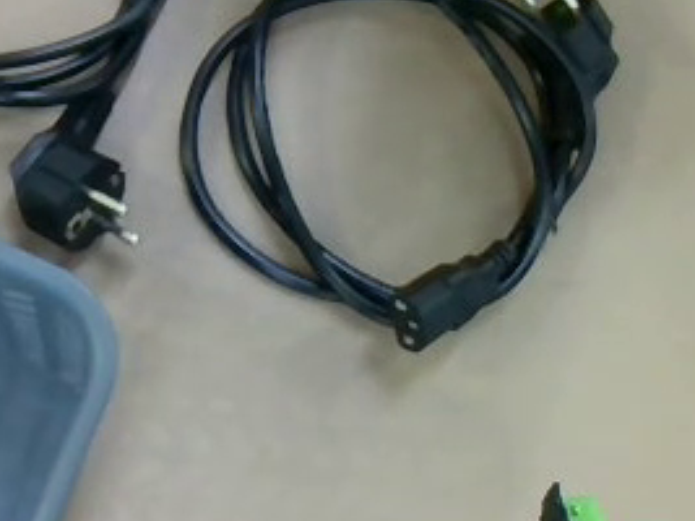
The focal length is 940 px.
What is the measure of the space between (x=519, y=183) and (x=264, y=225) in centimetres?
11.0

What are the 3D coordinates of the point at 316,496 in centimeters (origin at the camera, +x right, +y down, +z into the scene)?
(-1.1, 8.8, 34.5)

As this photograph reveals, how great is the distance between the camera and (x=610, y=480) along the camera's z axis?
14.61 inches

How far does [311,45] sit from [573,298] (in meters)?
0.15

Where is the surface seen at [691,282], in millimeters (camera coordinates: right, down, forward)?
(153, 9, 402)

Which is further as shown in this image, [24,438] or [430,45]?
[430,45]

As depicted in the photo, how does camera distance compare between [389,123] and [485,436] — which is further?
[389,123]

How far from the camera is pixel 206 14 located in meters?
0.39

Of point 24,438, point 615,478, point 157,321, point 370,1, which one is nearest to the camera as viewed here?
point 24,438

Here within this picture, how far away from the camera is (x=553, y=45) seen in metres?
0.38

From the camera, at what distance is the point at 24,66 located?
0.34m

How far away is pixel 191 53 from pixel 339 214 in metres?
0.09

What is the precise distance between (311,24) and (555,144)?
0.377 ft

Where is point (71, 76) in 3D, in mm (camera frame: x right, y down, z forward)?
(-107, -72, 353)

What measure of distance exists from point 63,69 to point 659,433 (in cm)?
28.5

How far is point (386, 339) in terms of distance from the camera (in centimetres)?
36.6

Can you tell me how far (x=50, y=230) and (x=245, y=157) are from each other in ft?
0.27

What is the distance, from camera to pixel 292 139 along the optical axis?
378mm

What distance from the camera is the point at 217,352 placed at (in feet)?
1.15

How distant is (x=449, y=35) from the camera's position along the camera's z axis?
1.332 ft

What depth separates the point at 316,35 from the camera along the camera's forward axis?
0.39 metres

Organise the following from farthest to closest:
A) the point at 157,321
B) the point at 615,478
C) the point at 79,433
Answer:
the point at 615,478 > the point at 157,321 > the point at 79,433

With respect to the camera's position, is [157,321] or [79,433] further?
[157,321]
